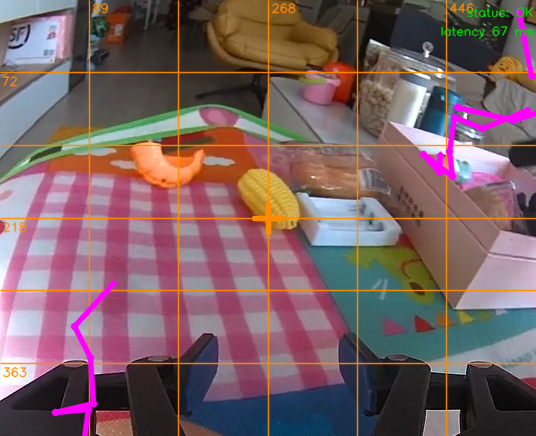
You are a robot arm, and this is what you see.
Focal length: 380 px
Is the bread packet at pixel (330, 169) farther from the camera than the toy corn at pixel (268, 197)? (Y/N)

Y.

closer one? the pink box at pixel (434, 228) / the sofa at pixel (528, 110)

The pink box.

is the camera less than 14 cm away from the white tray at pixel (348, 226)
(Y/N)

N.

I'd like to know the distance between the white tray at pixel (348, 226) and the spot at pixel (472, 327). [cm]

~12.1 cm.

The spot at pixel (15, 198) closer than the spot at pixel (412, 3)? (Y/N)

Y.

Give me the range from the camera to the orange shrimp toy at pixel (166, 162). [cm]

~27.7 cm.

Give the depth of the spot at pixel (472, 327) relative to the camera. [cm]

~23.0 cm.

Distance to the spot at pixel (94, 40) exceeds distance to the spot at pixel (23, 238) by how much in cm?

~216.7 cm.

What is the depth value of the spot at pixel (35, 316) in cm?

~15.7 cm.

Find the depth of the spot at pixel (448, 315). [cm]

~23.5 cm.

